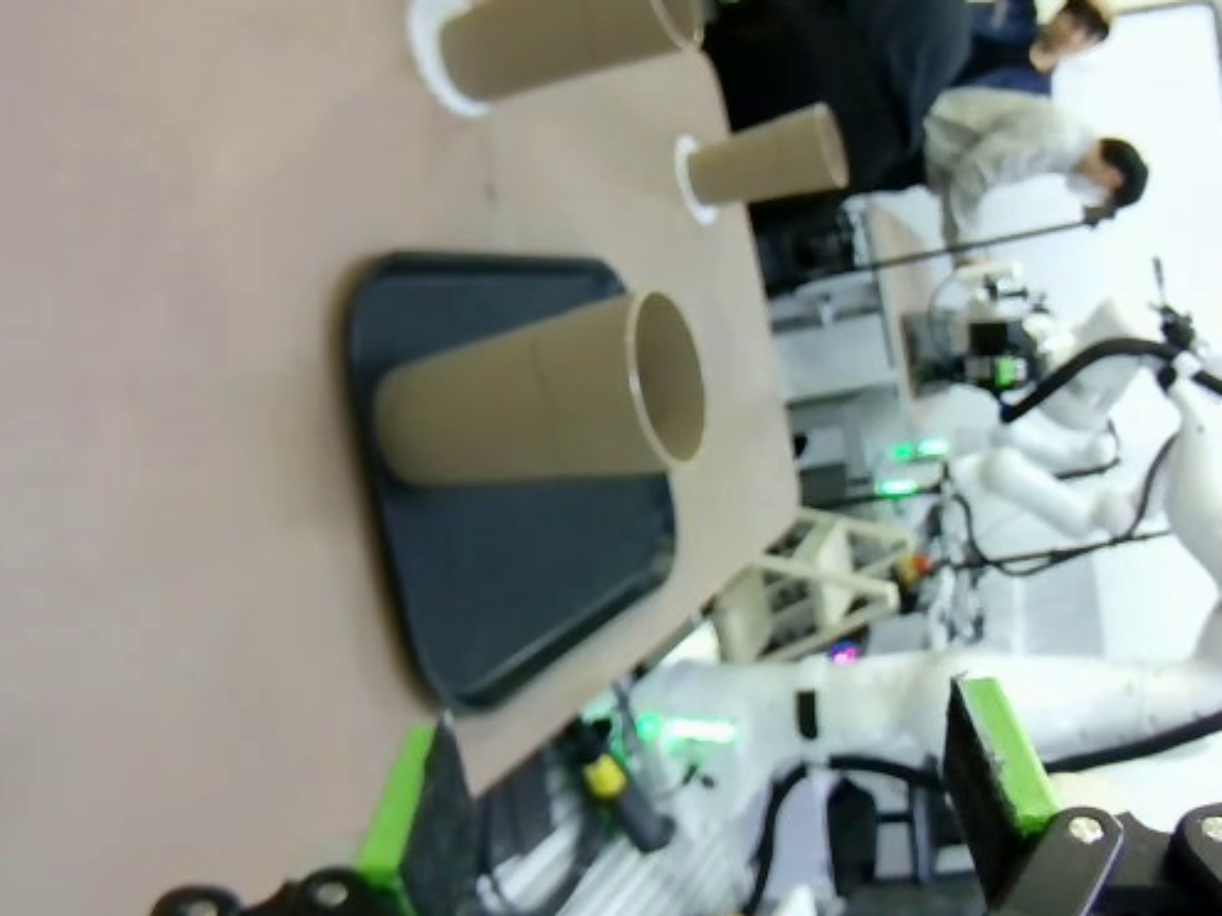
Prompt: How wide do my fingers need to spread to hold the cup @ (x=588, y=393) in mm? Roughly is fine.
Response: 72 mm

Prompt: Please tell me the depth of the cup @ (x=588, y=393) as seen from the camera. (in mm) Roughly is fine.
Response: 389 mm

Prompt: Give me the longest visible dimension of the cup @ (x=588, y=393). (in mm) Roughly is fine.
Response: 168 mm

